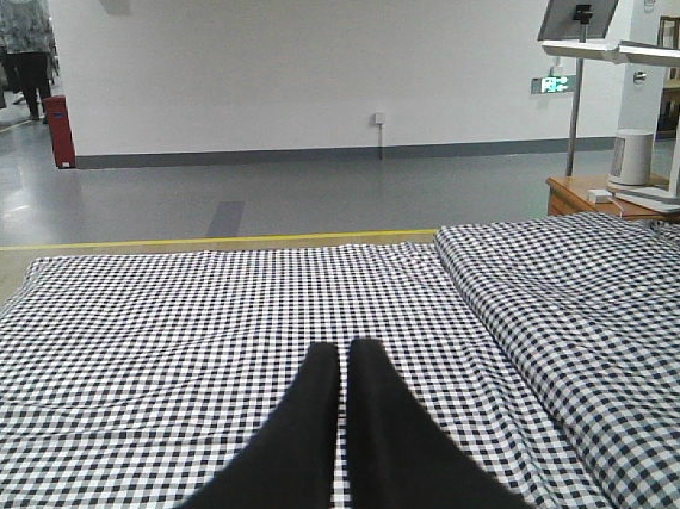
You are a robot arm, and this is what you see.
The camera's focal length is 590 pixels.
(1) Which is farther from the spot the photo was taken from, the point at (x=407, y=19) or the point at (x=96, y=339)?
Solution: The point at (x=407, y=19)
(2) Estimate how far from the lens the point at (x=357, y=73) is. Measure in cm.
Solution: 458.0 cm
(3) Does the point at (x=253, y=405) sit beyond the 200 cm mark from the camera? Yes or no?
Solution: No
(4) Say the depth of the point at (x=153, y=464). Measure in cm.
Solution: 79.7 cm
